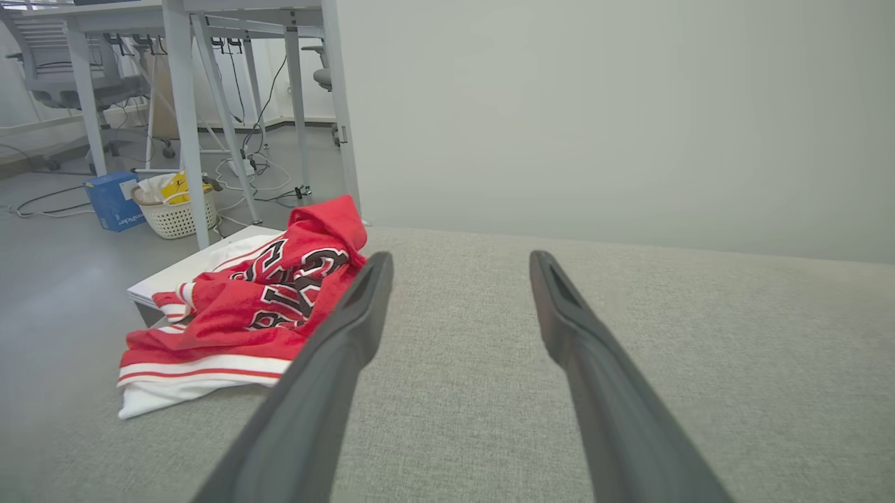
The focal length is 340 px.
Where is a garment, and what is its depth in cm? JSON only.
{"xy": [271, 287], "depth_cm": 28.2}
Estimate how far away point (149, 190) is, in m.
1.27
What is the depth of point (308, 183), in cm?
161.9
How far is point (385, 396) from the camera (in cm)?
24.6
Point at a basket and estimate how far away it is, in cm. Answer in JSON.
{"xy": [169, 217], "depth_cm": 121.3}
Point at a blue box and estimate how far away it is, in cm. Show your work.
Location: (116, 208)
Opposite edges: (109, 175), (124, 228)
Size in the image = √((124 - 109)² + (228 - 175)²) = 55 px
Actual size ≈ 21.0 cm
Distance = focal length · actual size / size in the image = 340 · 21.0 / 55 = 129.8 cm
